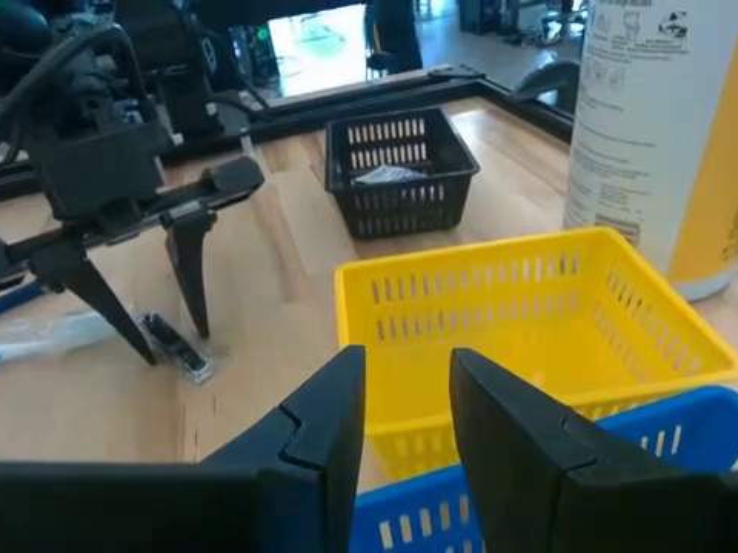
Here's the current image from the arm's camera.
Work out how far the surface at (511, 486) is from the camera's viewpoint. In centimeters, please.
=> 7.3 centimeters
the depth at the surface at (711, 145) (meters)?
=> 0.241 meters
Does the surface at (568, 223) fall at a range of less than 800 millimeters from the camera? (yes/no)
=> yes
